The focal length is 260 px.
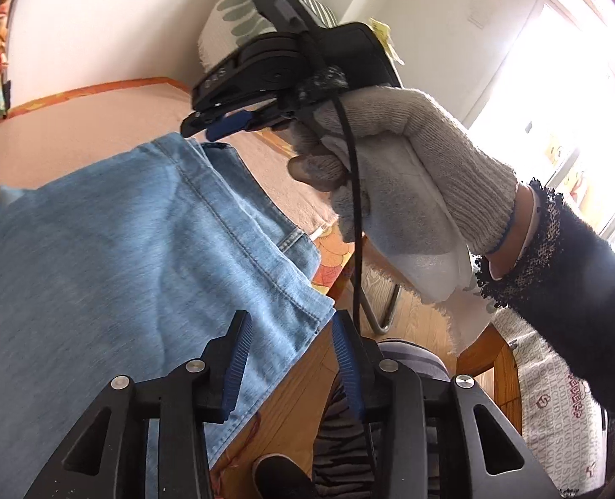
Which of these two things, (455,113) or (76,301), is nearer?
(76,301)

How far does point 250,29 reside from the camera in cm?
44.3

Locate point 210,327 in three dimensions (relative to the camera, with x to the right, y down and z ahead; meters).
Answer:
(-0.071, 0.058, 0.176)

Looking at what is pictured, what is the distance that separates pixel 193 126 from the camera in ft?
0.62

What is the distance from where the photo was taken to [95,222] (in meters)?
0.15

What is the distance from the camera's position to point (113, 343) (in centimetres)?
12.0

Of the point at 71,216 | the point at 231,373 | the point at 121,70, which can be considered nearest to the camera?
the point at 231,373

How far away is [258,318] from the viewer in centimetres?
19.5

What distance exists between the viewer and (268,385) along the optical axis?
0.537 feet

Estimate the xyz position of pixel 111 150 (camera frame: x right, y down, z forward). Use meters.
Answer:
(-0.258, -0.133, 0.252)

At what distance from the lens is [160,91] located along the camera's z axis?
16.74 inches

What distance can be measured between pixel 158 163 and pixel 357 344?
0.776 feet

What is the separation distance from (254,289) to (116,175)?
0.17 m

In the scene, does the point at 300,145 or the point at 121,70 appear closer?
the point at 300,145

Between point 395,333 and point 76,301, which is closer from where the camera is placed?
point 76,301

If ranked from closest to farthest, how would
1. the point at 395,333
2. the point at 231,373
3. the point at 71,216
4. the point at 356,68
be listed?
1. the point at 231,373
2. the point at 356,68
3. the point at 71,216
4. the point at 395,333

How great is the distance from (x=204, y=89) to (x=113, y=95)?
44.0cm

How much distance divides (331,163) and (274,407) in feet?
1.94

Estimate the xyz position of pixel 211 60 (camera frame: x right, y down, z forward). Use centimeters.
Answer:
(-22.5, -46.4, 47.4)

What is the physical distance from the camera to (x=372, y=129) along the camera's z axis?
0.13 m

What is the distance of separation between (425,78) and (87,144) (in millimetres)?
1406

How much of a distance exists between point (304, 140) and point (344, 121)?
0.04m

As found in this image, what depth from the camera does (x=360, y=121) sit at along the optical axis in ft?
0.42
